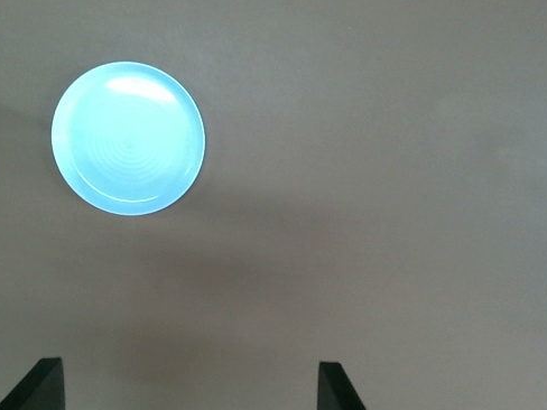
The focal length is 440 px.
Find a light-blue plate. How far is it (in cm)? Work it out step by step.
Pixel: (127, 128)
Opposite edges: (52, 138), (204, 138)
Size in pixels = 204 − 52 = 152 px
Real size ≈ 18.6 cm
Distance = focal length × real size / size in pixels = 440 × 18.6 / 152 = 53.8 cm
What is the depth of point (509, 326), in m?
0.63
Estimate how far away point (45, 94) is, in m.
0.53
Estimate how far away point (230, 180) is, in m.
0.56
